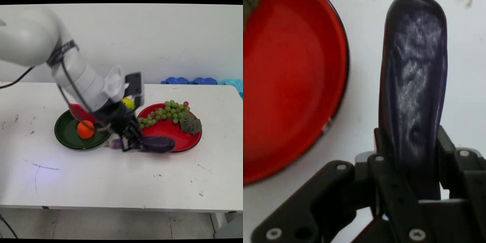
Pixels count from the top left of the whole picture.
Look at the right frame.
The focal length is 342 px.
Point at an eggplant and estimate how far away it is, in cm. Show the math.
Location: (414, 79)
Edge pixels: (380, 82), (445, 87)
Size in pixels = sqrt((445 - 380)**2 + (87 - 82)**2) = 65 px
True size ~ 3.3 cm
Distance from the camera = focal length * true size / size in pixels = 342 * 3.3 / 65 = 17.4 cm
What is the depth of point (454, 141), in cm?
34.1
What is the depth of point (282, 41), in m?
0.376
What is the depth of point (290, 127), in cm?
34.9
